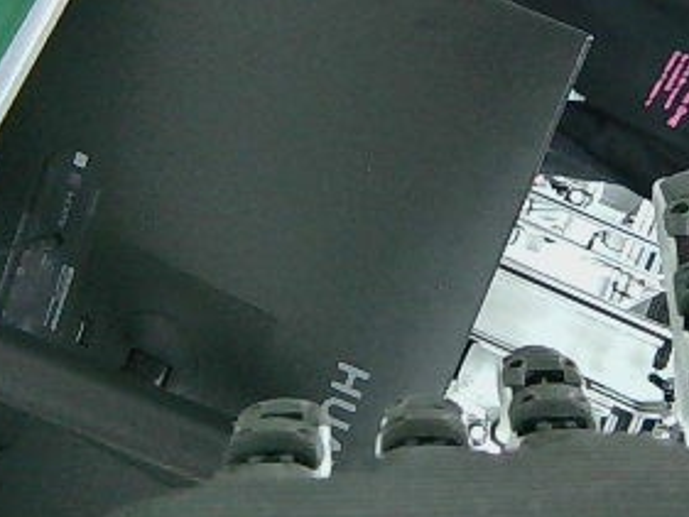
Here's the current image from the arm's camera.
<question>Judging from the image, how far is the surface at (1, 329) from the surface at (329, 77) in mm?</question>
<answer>214 mm</answer>
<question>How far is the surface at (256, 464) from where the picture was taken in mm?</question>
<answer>181 mm</answer>
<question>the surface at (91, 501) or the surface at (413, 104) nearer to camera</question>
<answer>the surface at (413, 104)</answer>
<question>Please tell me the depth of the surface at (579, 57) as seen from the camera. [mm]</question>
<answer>569 mm</answer>
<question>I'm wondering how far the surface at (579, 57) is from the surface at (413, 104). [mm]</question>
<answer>92 mm</answer>
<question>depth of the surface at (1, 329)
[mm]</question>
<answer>615 mm</answer>
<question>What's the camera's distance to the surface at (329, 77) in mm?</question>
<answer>611 mm</answer>
